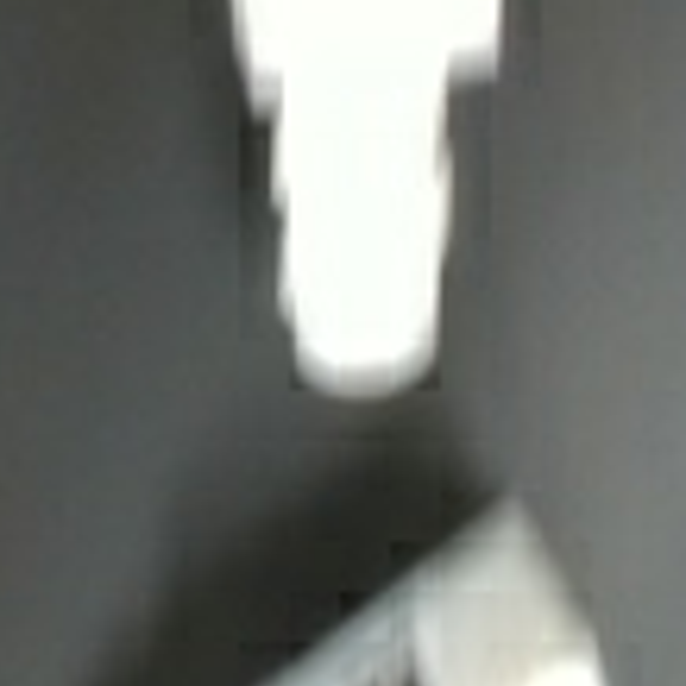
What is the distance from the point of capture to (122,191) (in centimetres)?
15.3

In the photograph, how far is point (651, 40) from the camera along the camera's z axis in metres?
0.16

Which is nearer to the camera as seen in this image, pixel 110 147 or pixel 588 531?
pixel 110 147

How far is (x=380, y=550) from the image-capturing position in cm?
17.0

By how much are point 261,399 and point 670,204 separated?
6.9cm

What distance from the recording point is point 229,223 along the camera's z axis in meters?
0.16

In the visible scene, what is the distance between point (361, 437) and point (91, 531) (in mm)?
45

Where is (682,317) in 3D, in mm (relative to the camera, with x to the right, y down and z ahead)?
(56, -3, 172)

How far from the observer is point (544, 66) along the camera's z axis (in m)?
0.16

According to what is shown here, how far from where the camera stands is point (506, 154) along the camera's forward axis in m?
0.16

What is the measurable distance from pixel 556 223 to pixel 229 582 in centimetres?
6.3

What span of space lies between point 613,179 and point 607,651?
0.05m

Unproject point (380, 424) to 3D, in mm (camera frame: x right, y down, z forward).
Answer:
(6, 8, 166)

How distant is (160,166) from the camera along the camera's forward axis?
6.02 inches

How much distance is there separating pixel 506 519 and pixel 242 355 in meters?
0.05

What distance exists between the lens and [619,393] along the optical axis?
17.3cm

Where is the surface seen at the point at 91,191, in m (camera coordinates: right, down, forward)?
(-0.039, -0.013, 0.152)

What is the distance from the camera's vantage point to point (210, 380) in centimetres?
16.0

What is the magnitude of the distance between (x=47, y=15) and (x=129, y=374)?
1.35 inches

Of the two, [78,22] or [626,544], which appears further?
[626,544]
